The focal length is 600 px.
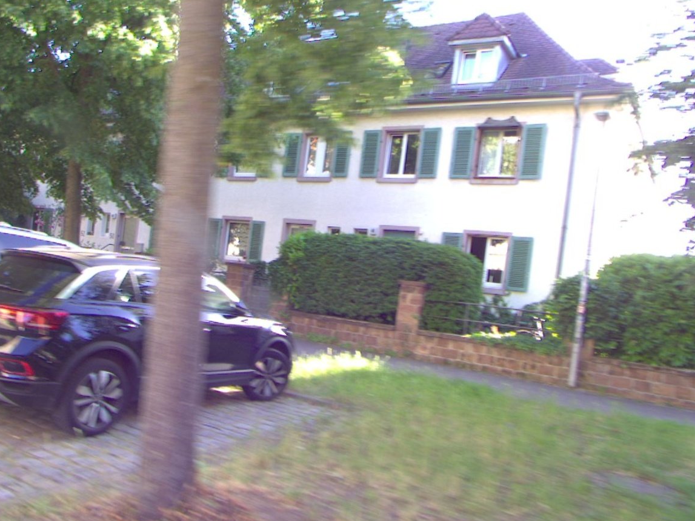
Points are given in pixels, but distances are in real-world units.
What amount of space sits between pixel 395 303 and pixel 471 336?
5.91ft

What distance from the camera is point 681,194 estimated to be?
677cm

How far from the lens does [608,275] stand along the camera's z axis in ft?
38.1

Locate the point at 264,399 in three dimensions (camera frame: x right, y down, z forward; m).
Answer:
(-1.02, 1.64, 7.21)

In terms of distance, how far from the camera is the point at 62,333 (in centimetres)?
470

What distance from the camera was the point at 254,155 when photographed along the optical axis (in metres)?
4.16

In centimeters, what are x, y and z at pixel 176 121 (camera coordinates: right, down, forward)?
(-78, -60, 275)

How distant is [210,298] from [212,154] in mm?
650

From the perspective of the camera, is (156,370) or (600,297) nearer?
(156,370)

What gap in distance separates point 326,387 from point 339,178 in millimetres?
11070

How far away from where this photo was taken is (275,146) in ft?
12.7

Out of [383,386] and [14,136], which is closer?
[383,386]

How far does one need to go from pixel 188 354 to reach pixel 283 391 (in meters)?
4.70

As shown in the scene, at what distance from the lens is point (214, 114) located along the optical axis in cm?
285

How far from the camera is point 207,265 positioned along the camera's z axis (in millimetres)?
2843

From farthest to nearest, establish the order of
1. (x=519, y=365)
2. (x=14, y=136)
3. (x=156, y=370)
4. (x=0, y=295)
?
(x=14, y=136) > (x=519, y=365) > (x=156, y=370) > (x=0, y=295)

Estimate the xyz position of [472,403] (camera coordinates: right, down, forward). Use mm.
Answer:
(1605, 1786, 7666)

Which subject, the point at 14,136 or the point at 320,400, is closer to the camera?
the point at 320,400

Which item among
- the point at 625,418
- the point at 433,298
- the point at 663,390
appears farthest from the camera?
the point at 433,298

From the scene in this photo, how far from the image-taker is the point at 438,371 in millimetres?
10884

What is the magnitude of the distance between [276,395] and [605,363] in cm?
634

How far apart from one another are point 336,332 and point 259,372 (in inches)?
249

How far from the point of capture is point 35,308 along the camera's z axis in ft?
15.6
